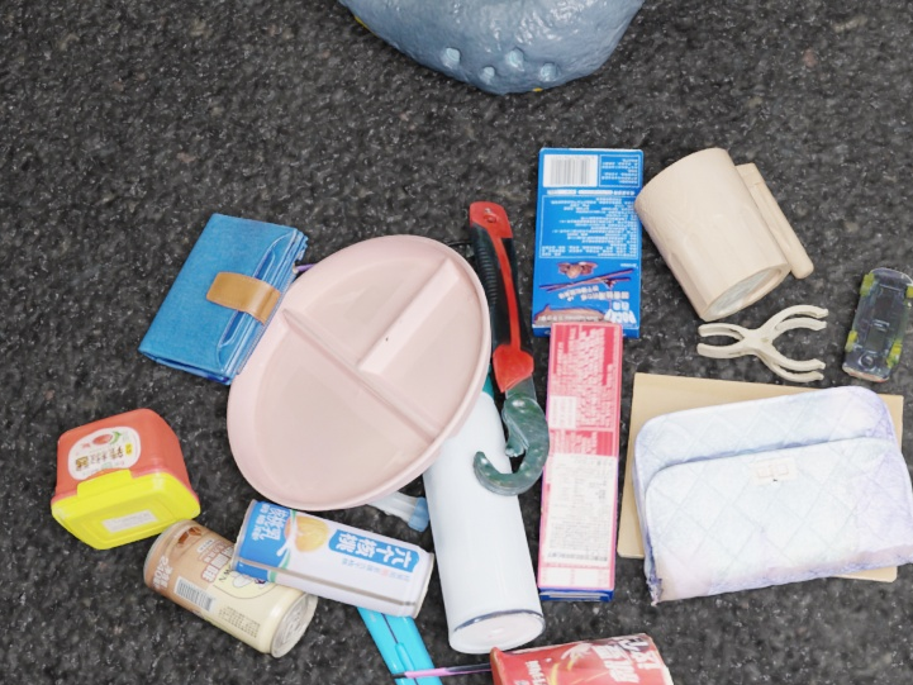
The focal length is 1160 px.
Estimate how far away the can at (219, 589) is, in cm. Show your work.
Edges: (152, 544), (305, 632)
Actual span across the line of sight ≈ 13.0 cm
Span in the image = √((305 − 152)² + (632 − 544)²) = 177 px
Depth = focal length × actual span / span in the image = 1160 × 13.0 / 177 = 85.2 cm
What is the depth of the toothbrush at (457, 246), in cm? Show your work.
Edges: (294, 265), (475, 250)
Actual span across the line of sight ≈ 14.7 cm
Span in the image = √((475 − 294)² + (265 − 250)²) = 182 px
Depth = focal length × actual span / span in the image = 1160 × 14.7 / 182 = 93.7 cm
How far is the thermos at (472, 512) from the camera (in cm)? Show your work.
Edges: (480, 393), (531, 642)
Actual span across the line of sight ≈ 18.4 cm
Span in the image = √((531 − 480)² + (642 − 393)²) = 254 px
Depth = focal length × actual span / span in the image = 1160 × 18.4 / 254 = 84.0 cm
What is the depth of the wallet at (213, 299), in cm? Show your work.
Edges: (266, 222), (184, 370)
Actual span across the line of sight ≈ 13.4 cm
Span in the image = √((266 − 184)² + (370 − 222)²) = 169 px
Depth = focal length × actual span / span in the image = 1160 × 13.4 / 169 = 92.0 cm
